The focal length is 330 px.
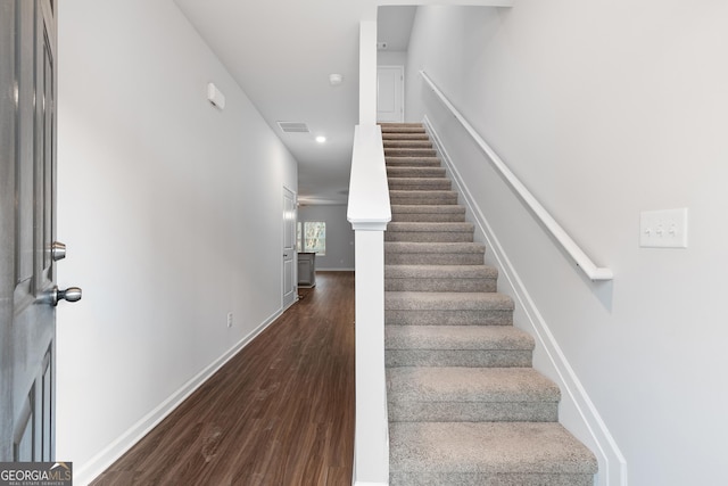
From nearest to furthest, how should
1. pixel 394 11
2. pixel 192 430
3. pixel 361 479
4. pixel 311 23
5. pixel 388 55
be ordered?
pixel 361 479 < pixel 192 430 < pixel 311 23 < pixel 394 11 < pixel 388 55

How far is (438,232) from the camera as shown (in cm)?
280

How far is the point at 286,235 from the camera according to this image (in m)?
5.44

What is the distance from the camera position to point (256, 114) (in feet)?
12.6

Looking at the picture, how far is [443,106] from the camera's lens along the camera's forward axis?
3.77 m

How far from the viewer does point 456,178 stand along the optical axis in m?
3.25

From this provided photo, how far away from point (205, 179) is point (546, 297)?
249cm

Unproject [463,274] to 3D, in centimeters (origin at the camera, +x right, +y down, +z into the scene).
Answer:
(70, 23, 232)

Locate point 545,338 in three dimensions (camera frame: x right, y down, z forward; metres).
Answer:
(0.94, 0.50, 1.70)

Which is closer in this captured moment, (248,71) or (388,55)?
(248,71)

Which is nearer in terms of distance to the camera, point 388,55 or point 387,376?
point 387,376

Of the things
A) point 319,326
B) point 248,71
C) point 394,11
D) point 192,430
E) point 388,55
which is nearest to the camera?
point 192,430

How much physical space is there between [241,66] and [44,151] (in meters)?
2.60

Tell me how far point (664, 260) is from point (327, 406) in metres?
1.91

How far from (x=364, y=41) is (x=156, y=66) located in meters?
1.38

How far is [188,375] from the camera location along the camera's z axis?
229 centimetres

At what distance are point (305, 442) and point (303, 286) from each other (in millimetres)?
6461

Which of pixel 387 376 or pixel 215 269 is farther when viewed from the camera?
pixel 215 269

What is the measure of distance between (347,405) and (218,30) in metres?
2.84

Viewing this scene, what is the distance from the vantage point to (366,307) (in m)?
1.33

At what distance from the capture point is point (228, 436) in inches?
71.0

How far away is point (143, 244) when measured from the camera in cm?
185

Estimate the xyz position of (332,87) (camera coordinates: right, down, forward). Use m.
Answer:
(-0.32, -1.60, 3.38)
